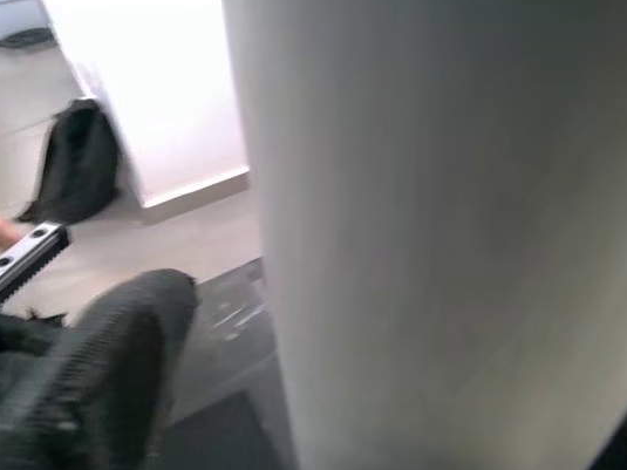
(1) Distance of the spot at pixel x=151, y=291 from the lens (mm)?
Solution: 79 mm.
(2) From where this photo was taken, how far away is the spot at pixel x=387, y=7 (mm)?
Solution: 32 mm.
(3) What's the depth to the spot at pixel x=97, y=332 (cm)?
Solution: 6.7 cm.
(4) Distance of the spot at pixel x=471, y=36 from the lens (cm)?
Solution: 3.1 cm.
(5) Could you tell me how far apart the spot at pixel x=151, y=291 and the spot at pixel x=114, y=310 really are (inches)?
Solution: 0.3 in.
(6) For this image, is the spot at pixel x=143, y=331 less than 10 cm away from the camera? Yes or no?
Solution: Yes.
